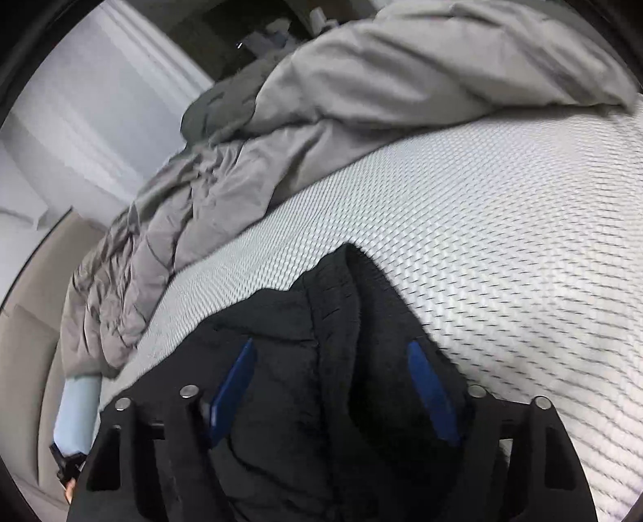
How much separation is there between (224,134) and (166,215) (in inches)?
9.90

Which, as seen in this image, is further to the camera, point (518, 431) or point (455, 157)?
point (455, 157)

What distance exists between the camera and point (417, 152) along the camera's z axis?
0.294m

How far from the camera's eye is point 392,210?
0.255 meters

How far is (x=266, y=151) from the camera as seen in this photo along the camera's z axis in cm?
38.4

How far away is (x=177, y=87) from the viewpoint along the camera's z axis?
1014 mm

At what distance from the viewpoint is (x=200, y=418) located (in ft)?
0.206

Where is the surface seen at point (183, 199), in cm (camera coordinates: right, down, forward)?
(-32.0, -14.6, 51.4)

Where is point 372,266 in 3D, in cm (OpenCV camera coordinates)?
(4.6, 0.4, 22.7)

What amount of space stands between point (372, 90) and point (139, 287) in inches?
27.04

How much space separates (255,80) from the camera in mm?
409

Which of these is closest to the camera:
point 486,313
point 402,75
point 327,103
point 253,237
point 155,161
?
point 486,313

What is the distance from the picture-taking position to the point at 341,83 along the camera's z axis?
0.280 meters

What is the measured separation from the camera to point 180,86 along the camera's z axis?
40.12 inches

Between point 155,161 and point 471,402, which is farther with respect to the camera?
point 155,161

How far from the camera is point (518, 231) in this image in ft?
0.522

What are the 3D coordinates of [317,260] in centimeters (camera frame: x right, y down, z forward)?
(-0.4, -0.1, 28.1)

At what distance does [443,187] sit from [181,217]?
21.06 inches

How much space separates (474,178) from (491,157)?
0.139 ft

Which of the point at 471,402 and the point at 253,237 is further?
the point at 253,237

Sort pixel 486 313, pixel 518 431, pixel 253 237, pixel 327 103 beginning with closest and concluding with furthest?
pixel 518 431, pixel 486 313, pixel 327 103, pixel 253 237

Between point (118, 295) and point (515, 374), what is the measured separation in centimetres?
92.6

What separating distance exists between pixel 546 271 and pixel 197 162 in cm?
60.1
